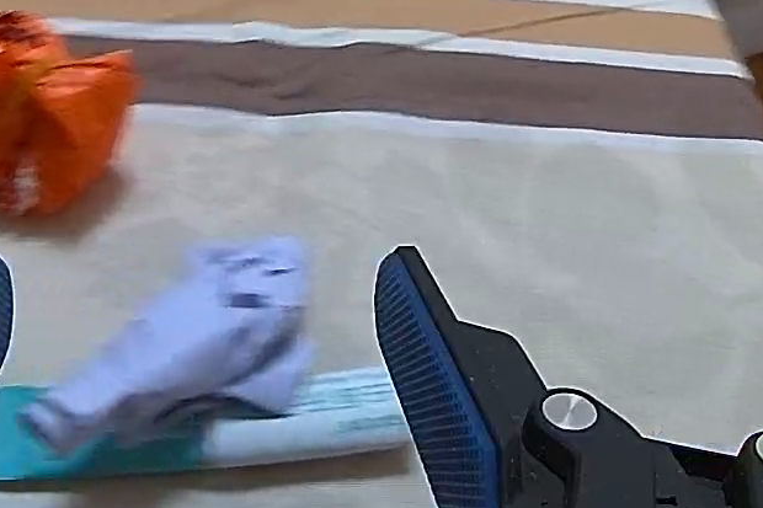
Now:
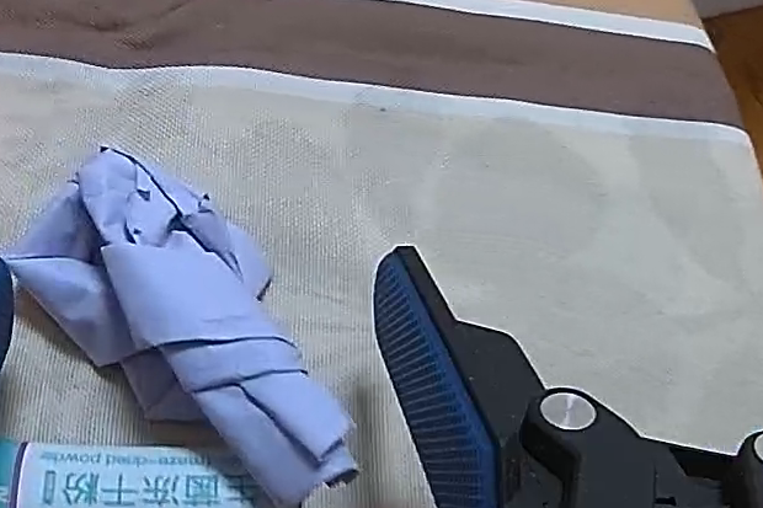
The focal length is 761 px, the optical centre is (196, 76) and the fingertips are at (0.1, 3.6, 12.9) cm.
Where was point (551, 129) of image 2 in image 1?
[616, 151]
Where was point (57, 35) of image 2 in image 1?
[216, 90]
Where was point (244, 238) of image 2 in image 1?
[378, 246]
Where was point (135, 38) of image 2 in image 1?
[280, 91]
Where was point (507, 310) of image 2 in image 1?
[588, 299]
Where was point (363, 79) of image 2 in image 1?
[463, 117]
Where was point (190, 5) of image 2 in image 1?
[321, 63]
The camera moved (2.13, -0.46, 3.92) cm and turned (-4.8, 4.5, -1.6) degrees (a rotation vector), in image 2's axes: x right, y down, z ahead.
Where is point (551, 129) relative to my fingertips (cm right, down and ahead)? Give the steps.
Same point in image 1: (616, 151)
Lens distortion: too large to triangulate
Depth by eye ~ 16.6 cm
Right of the camera ~ 8.4 cm
Down from the camera ~ 1.3 cm
Offset = (right, down, depth) - fingertips = (8.4, 1.3, 16.6) - (0.1, 3.6, 12.9) = (8.3, -2.3, 3.7) cm
Between the fingers? no
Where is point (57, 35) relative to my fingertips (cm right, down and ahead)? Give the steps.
Same point in image 1: (216, 90)
Lens distortion: small
Corrected for the turn = (216, 90) rotated by (4.8, -4.5, 1.6) degrees = (157, 26)
Parallax in x = 157 - 57 = 100 px
Pixels from centre = 157 - 196 = -39 px
Depth = (focal length * move right - pixels from centre * move ahead) / parallax = (761 * 2.13 - (-39) * 3.92) / 100 = (1620.93 - (-152.88)) / 100 = 1773.81 / 100 = 17.7 cm
Right of the camera = (x - centre x) * depth / focal length = (57 - 196) * 17.7 / 761 = -3.2 cm
Down from the camera = (y - centre y) * depth / focal length = (35 - 76) * 17.7 / 761 = -1.0 cm
Offset = (right, down, depth) - fingertips = (-3.2, -1.0, 17.7) - (0.1, 3.6, 12.9) = (-3.3, -4.6, 4.8) cm
Between the fingers? no
